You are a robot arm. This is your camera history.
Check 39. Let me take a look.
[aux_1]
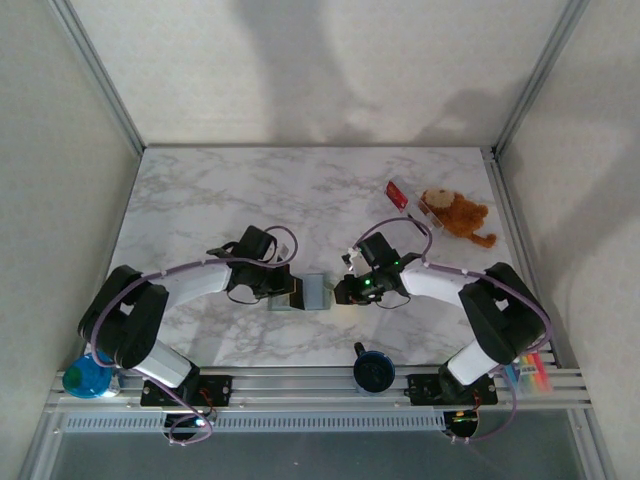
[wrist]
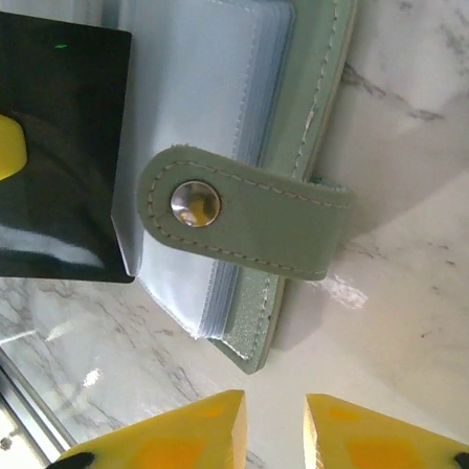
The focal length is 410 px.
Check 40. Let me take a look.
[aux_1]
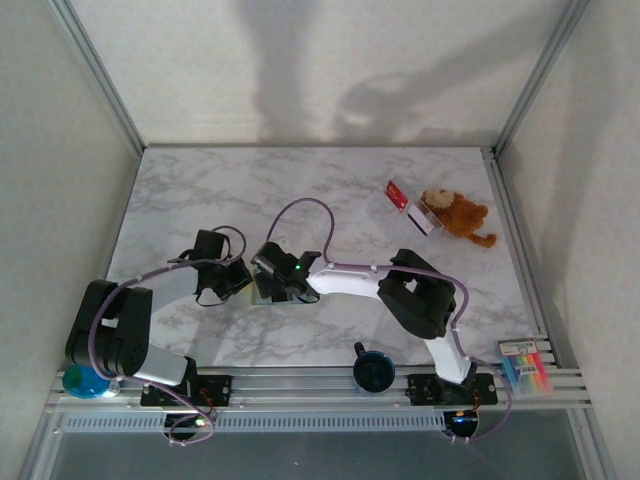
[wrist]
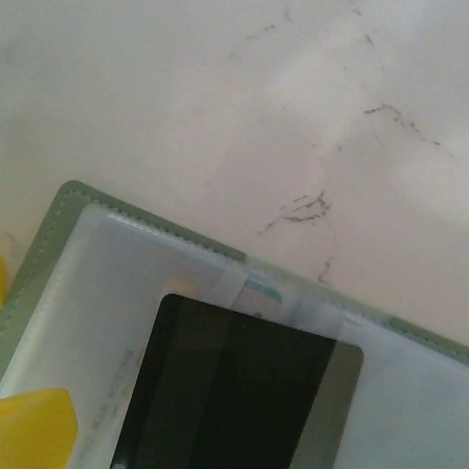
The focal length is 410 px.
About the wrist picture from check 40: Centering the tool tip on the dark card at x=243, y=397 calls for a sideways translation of 0.01 m left.
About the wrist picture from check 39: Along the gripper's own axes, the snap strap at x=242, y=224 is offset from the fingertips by 0.01 m left, 0.04 m up and 0.00 m forward.
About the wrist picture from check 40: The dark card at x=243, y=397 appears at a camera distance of 0.11 m.
